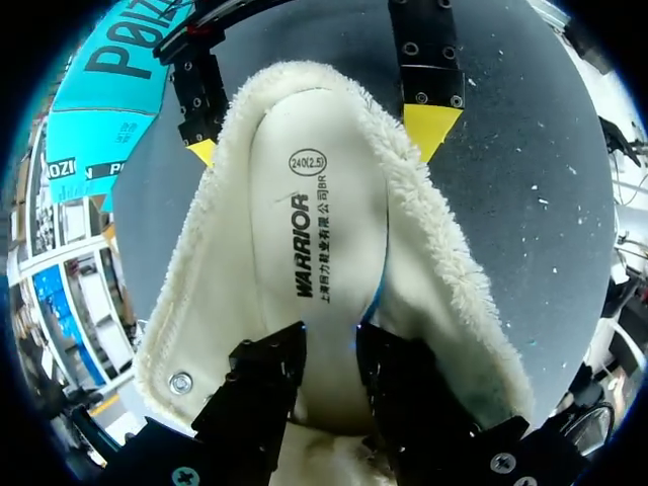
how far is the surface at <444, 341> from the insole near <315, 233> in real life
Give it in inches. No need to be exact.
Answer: 3 in.
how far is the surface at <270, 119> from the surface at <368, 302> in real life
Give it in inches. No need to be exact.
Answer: 4 in.
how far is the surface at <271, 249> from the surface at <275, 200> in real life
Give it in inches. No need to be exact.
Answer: 1 in.
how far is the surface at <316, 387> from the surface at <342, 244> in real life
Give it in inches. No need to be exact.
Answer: 3 in.
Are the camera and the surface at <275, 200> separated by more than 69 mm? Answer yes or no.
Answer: Yes.
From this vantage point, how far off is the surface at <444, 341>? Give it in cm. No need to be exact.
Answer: 6 cm.
